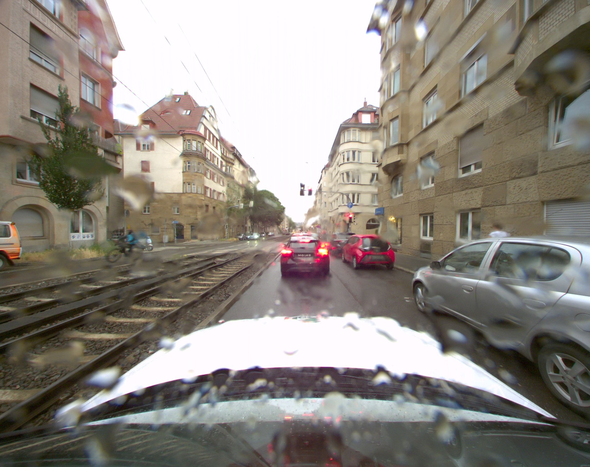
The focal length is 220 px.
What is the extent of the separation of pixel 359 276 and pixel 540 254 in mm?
6912

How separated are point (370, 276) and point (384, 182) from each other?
455 inches

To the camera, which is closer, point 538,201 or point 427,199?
point 538,201

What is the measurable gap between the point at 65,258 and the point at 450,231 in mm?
18660

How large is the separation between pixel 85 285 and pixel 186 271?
2893mm

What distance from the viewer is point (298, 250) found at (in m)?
7.73

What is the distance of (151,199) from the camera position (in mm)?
34487

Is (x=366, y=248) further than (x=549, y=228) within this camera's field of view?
Yes

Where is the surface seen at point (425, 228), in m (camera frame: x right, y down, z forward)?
(7.22, -0.18, 12.66)

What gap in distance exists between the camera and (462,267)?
3539mm

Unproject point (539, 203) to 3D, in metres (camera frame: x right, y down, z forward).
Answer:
(6.85, -0.81, 6.31)

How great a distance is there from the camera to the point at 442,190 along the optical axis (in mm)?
10569

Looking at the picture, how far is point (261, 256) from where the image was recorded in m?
15.5

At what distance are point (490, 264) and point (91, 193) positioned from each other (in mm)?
18410

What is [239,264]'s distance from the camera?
11699 mm

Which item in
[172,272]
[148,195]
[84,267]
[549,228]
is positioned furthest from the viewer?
[148,195]

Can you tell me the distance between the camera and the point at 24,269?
30.1ft

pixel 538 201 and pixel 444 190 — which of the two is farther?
pixel 444 190

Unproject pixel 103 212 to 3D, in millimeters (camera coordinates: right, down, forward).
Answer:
(-16109, -1594, 18189)

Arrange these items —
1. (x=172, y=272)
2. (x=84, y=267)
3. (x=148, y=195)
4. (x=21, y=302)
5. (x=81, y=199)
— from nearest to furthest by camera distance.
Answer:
1. (x=21, y=302)
2. (x=172, y=272)
3. (x=84, y=267)
4. (x=81, y=199)
5. (x=148, y=195)

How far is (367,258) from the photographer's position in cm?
899

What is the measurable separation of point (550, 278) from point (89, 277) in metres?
11.3

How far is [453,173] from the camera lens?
386 inches
